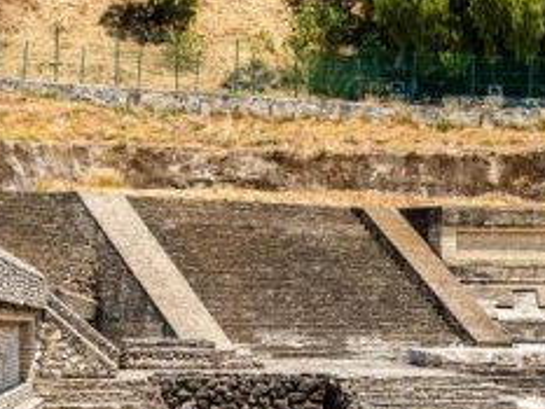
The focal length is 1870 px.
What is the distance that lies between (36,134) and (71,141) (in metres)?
1.68

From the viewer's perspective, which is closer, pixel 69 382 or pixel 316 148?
pixel 69 382

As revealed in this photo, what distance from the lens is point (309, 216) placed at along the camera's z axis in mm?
34164

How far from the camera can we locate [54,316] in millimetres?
20587

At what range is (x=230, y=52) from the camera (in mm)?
56949

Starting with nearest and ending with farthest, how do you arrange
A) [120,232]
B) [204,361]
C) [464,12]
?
[204,361] < [120,232] < [464,12]

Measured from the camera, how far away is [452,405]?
1958 centimetres

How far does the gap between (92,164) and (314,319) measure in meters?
11.2

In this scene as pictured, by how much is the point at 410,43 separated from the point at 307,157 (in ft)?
37.0

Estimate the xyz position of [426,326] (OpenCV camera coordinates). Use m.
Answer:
(2.57, 2.03, 31.07)

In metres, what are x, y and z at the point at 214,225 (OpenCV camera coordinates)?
(-1.02, 0.37, 32.99)

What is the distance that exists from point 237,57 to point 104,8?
7140 mm

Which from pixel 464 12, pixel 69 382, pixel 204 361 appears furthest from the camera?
pixel 464 12

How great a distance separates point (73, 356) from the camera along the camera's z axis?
67.4 ft

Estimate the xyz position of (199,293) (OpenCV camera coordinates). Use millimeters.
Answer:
(-1165, 1438, 30529)

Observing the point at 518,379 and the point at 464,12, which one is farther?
the point at 464,12

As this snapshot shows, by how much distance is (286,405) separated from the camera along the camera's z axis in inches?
844

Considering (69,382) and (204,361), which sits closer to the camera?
(69,382)

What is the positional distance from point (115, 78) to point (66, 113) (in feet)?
22.7

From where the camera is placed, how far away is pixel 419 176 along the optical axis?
41.8 metres

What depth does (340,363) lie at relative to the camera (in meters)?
25.6

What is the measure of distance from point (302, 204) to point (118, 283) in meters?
5.75

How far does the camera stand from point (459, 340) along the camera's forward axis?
30.6 metres
